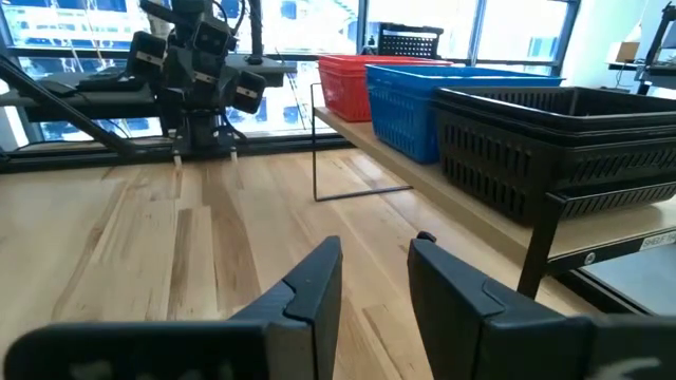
Prompt: By how much should the gripper move forward to bring its tips level with the red basket @ x=341, y=68 (mm)? Digits only.
Response: 341

Prompt: What is the up/down distance the TCP must travel in the tool frame to align with the blue basket @ x=402, y=84 (mm)?
Response: 39 up

Prompt: What's the approach distance from the fingertips to the blue basket @ x=402, y=84 (mm)? Digits only.
Response: 204

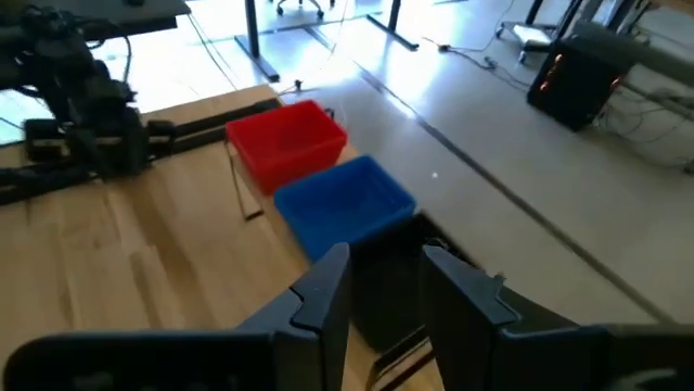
Prompt: By how much should the gripper move forward to bring its tips level with the blue basket @ x=345, y=202 (mm)? Digits only.
Response: 409

Prompt: What's the approach distance from the fingertips to the black basket @ x=386, y=253 (mm)? Digits only.
Response: 318

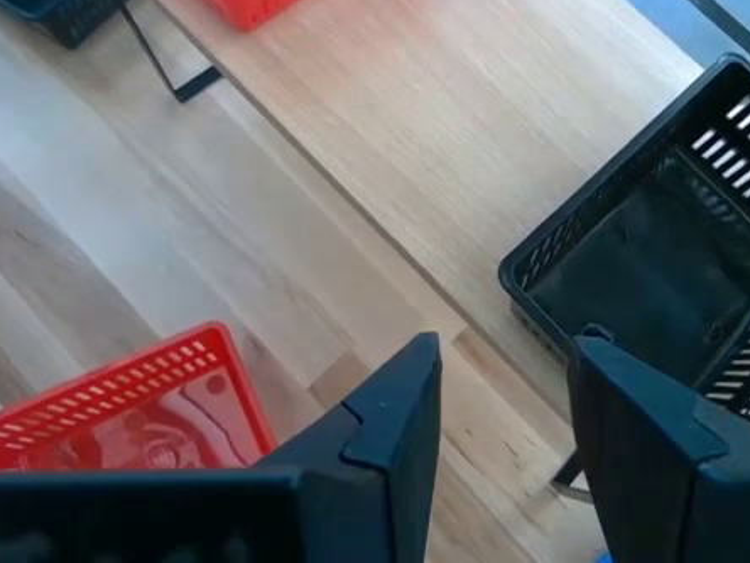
Prompt: By how much should the gripper move forward to bring its tips level with the red basket @ x=154, y=413 (mm)? Digits only.
Response: 183

Prompt: What's the approach distance from the fingertips to the black basket @ x=728, y=247 (mm)? Digits only.
Response: 160

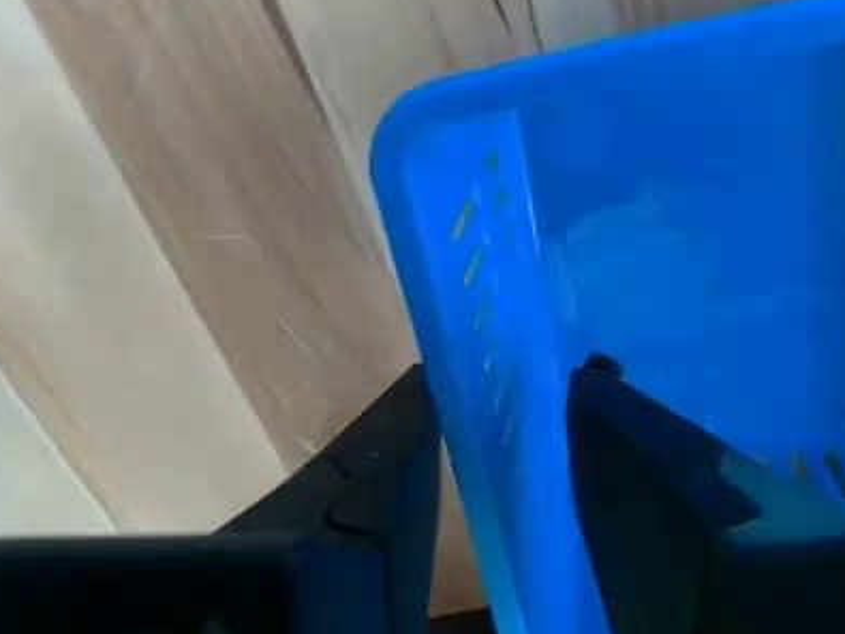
Prompt: By how much should the gripper move forward to bring its tips level with the blue basket @ x=769, y=198 (mm)? Digits only.
Response: 33

